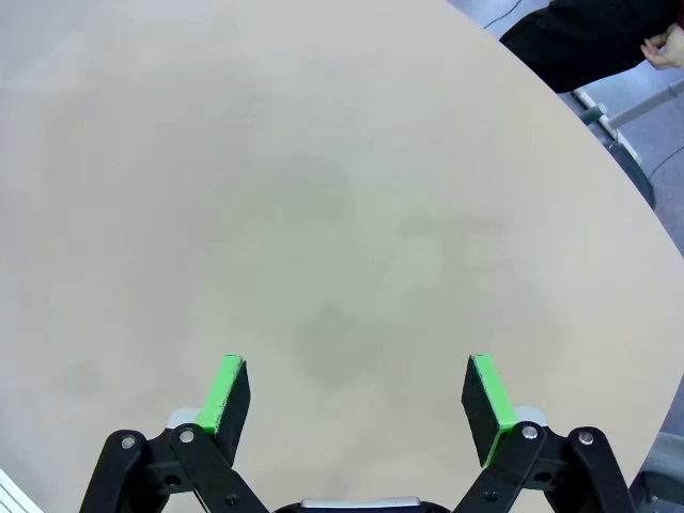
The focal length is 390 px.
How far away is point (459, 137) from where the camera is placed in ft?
0.972

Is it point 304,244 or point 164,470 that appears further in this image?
point 304,244

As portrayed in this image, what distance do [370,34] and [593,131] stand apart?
5.368ft

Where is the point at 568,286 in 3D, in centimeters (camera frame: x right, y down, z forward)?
(19.6, 1.9, 30.0)

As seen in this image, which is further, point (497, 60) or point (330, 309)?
point (497, 60)

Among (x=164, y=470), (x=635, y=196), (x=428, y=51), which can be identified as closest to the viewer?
(x=164, y=470)

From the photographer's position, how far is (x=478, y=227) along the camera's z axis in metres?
0.290

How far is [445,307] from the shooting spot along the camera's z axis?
0.277 m

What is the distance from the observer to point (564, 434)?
0.284 meters

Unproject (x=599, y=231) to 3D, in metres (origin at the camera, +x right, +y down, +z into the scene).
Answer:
(0.244, -0.032, 0.315)

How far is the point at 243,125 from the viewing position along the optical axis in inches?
10.49

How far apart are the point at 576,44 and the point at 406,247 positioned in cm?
79.9

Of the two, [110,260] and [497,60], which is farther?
[497,60]

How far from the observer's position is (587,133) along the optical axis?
1.079 feet

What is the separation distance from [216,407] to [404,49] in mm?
313

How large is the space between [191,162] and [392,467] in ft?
0.867

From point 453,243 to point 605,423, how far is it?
0.242m

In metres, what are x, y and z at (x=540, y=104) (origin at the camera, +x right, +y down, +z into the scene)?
(0.190, -0.156, 0.320)

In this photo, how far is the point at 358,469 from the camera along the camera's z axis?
253mm

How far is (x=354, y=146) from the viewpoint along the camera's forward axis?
0.279 meters

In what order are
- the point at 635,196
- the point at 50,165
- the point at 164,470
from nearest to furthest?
the point at 164,470 → the point at 50,165 → the point at 635,196

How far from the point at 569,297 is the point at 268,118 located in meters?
0.288

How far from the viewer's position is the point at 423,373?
26.9 centimetres
